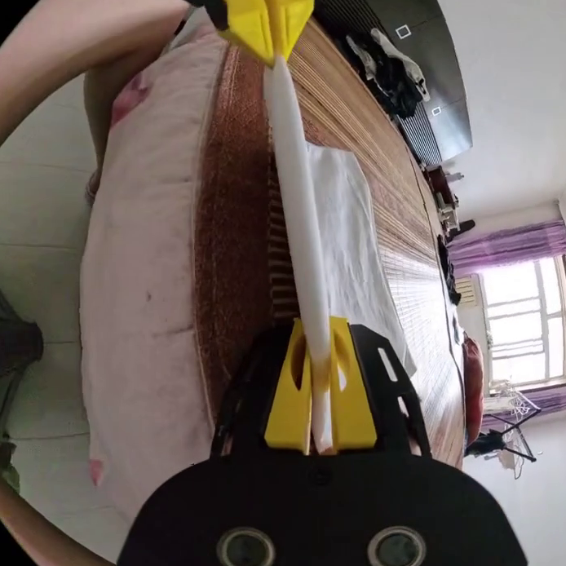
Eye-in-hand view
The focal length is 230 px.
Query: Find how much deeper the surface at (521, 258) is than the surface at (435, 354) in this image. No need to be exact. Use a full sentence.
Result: Measured from the camera, the surface at (521, 258) sits behind the surface at (435, 354) by 2.1m.
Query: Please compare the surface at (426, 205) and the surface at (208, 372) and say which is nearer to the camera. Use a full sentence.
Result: Of the surface at (426, 205) and the surface at (208, 372), the lower depth value goes to the surface at (208, 372).
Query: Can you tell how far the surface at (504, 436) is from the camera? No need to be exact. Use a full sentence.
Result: In camera coordinates, the surface at (504, 436) has a depth of 1.6m.
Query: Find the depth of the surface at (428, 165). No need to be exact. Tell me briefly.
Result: The camera is separated from the surface at (428, 165) by 2.1m.
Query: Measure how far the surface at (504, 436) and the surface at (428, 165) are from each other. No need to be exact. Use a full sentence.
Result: The 3D distance between the surface at (504, 436) and the surface at (428, 165) comes to 3.7m.
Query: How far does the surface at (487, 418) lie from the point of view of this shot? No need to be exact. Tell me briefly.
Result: The scene depth at the surface at (487, 418) is 2.5m.
